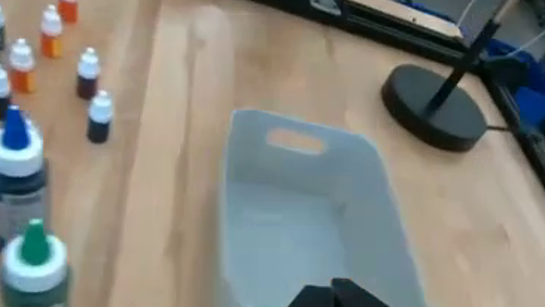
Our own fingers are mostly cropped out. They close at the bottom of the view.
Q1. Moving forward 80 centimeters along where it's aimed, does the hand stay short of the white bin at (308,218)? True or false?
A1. false

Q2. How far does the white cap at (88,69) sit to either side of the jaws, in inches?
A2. left: 7.3 inches

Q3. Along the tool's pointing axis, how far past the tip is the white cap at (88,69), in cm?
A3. 34.9 centimeters

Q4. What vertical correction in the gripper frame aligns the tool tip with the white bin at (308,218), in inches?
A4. down: 4.5 inches

